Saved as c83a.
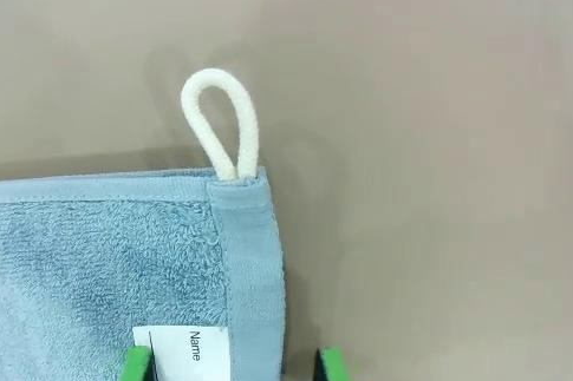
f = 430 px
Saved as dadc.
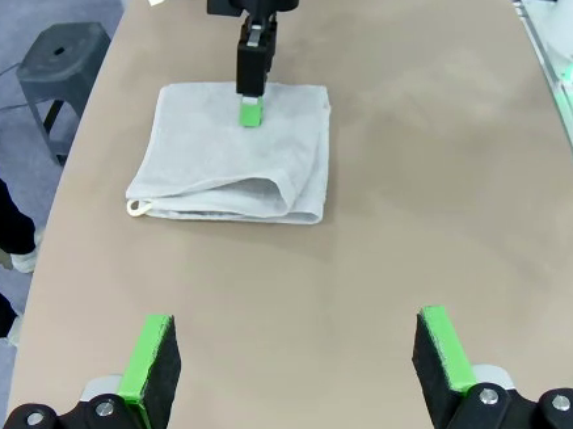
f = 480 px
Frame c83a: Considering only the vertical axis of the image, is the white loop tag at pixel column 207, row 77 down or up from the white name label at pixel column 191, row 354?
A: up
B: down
A
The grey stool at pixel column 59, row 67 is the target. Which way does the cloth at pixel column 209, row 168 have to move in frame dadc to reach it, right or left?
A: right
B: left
B
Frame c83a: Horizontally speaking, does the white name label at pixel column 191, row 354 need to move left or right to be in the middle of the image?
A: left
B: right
B
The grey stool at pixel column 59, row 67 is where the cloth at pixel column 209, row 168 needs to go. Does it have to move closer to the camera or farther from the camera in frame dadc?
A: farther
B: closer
A
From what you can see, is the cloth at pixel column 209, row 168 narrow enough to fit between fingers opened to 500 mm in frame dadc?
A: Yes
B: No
A
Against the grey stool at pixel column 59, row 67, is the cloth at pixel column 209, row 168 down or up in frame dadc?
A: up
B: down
B
